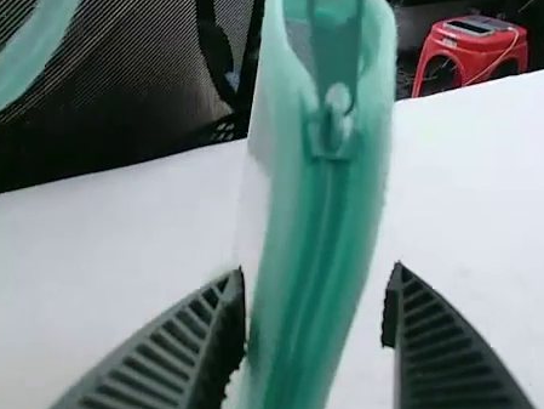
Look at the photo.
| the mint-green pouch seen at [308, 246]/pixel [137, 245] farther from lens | pixel [137, 245] |
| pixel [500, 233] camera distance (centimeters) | 36 |
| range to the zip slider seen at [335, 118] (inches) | 4 |
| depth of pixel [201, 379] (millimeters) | 94 |
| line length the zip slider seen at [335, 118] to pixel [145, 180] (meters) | 0.38 |
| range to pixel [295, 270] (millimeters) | 105 |
